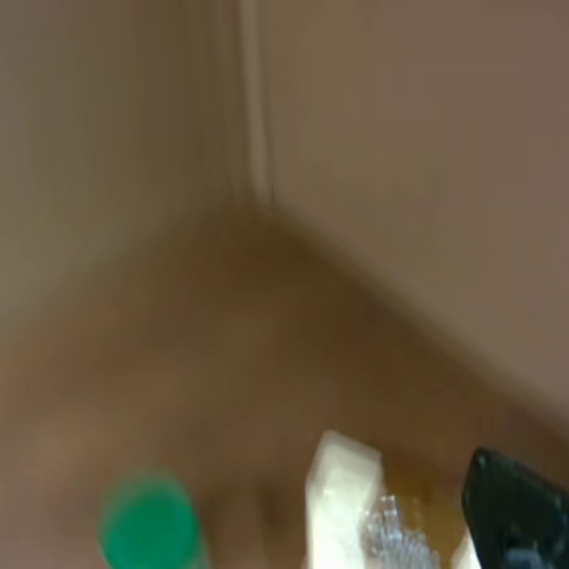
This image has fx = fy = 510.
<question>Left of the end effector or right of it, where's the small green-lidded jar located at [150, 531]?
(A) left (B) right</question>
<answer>A</answer>
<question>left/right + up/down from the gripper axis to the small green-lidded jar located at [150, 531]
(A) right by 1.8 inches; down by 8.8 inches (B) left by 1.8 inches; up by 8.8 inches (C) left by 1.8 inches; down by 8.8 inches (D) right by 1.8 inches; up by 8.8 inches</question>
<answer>C</answer>
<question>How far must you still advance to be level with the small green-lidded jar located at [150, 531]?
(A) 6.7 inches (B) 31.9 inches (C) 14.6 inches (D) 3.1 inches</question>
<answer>A</answer>
